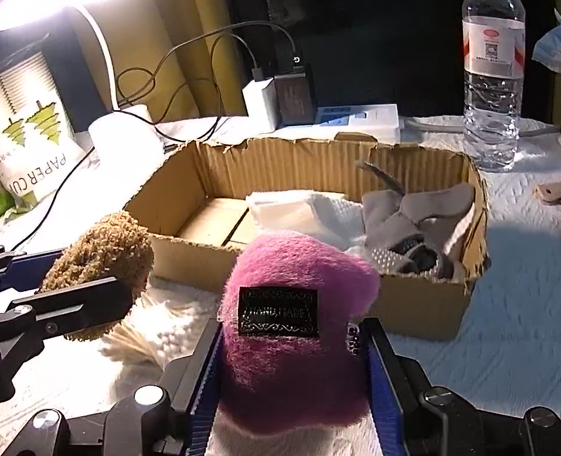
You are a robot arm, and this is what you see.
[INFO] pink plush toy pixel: <292, 365>
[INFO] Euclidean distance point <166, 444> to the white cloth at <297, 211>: 7 in.
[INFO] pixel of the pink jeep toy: Not in the image.
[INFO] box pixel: <420, 307>
